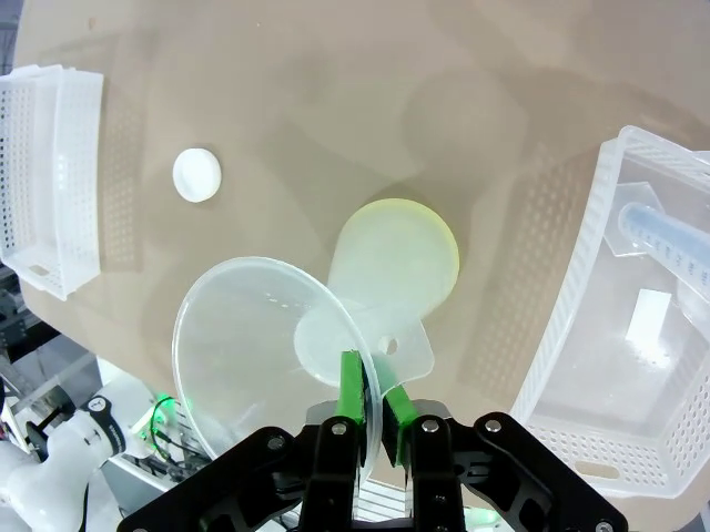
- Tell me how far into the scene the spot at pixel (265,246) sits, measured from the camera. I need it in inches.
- roughly 15.1 in
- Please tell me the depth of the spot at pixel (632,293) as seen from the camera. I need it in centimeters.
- roughly 29.4 cm
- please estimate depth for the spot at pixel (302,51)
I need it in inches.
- roughly 12.3 in
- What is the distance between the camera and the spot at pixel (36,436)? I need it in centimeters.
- roughly 174.8 cm
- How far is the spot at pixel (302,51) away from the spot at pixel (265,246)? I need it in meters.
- roughly 0.187 m
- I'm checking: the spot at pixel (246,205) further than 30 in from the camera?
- no
